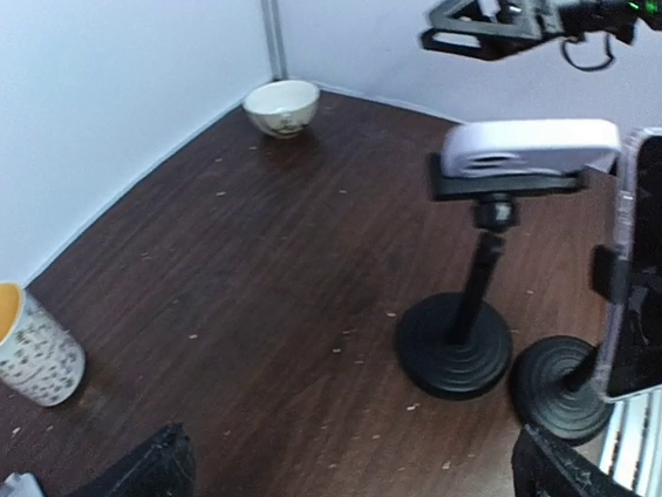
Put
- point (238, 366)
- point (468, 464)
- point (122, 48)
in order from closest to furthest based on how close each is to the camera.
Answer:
1. point (468, 464)
2. point (238, 366)
3. point (122, 48)

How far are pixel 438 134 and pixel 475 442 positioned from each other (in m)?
0.468

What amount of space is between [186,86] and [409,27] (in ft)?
1.329

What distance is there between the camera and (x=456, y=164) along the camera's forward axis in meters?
0.163

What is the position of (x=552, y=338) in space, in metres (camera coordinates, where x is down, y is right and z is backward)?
(0.088, 0.216, -0.337)

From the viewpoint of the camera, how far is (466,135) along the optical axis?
0.466ft

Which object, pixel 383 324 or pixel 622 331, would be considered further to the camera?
pixel 383 324

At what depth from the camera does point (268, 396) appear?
1.129 ft

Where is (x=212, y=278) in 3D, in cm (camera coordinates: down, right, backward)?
(3.4, -13.7, -44.1)

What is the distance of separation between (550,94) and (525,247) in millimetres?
309

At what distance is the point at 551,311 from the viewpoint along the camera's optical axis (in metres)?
0.373

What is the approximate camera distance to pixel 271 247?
0.465m

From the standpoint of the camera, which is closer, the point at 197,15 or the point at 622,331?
the point at 622,331

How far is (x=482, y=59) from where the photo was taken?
0.333 meters

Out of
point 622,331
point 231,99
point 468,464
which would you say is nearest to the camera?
point 622,331

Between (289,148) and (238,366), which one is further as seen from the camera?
(289,148)

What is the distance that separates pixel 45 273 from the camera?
18.54 inches

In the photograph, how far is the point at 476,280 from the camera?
0.270 metres

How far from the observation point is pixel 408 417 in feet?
1.048

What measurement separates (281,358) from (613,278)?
0.296 metres

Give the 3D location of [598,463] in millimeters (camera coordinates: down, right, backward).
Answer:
(194, 237, -261)

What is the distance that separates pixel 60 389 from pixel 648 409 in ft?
1.960

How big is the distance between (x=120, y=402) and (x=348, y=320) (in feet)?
0.830
